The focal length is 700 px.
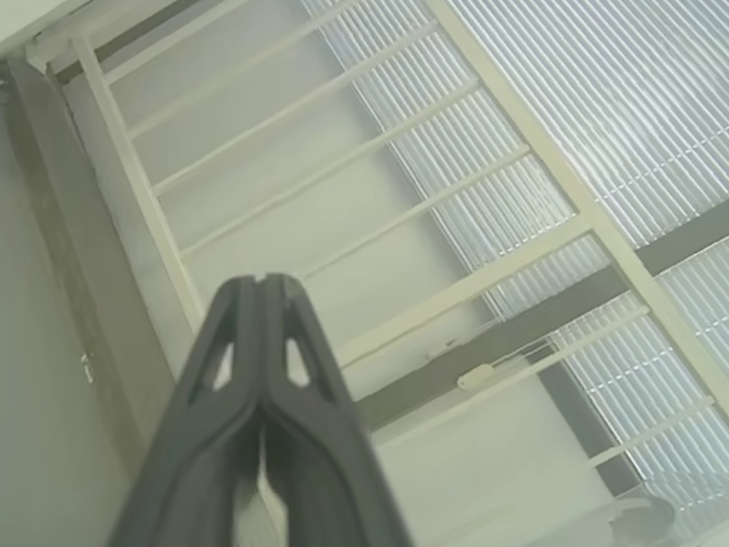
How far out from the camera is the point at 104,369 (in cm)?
132.1

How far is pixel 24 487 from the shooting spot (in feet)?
3.469

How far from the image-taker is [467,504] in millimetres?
1539

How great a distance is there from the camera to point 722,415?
1.500 metres

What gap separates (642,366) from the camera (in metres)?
1.547

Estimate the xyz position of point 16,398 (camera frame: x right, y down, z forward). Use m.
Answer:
(-0.583, 0.214, 1.139)

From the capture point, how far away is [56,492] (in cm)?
113.0

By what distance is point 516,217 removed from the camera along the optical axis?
5.080 feet

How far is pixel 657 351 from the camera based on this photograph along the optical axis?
1.541 meters

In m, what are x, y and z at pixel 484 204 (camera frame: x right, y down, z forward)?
(0.255, -0.148, 1.519)

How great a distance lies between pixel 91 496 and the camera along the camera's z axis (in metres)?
1.221
